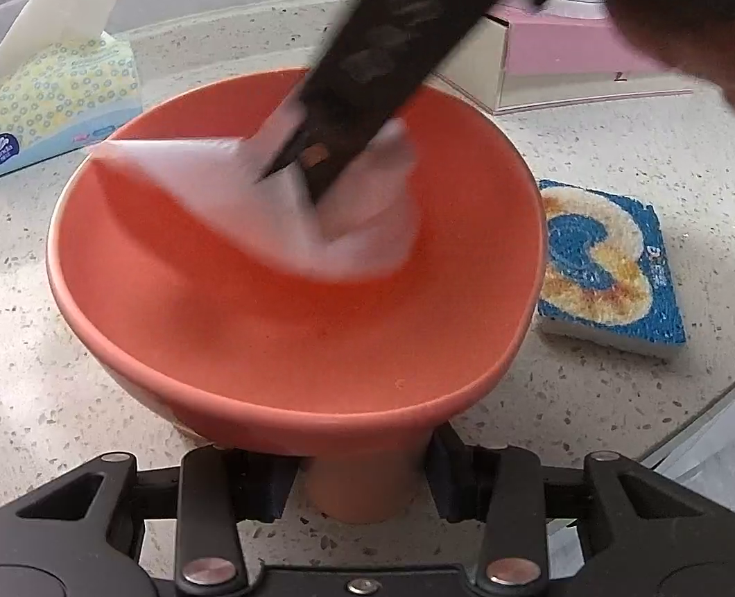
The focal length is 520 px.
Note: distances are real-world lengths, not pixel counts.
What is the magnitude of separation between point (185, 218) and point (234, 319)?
3.7 centimetres

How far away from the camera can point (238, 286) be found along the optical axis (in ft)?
0.558

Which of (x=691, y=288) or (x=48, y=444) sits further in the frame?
(x=691, y=288)

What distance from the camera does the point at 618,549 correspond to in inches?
2.33

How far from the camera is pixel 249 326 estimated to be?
6.52 inches

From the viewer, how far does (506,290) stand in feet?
0.425

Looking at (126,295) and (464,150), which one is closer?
(126,295)

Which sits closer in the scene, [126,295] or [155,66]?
[126,295]

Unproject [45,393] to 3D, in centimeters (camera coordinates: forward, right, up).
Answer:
(18.1, -13.3, -3.9)

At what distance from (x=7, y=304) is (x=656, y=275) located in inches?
12.50

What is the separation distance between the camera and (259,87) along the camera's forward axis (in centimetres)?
16.7

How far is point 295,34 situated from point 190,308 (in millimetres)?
359

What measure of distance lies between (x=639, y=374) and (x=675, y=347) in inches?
0.77

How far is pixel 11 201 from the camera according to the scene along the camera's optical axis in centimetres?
27.3

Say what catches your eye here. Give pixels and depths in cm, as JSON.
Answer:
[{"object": "orange bowl", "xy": [295, 283], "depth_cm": 17.6}]

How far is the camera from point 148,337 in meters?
0.132

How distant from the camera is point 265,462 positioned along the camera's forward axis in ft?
0.327

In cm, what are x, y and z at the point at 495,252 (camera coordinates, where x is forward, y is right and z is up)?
(14.5, 3.7, 1.3)
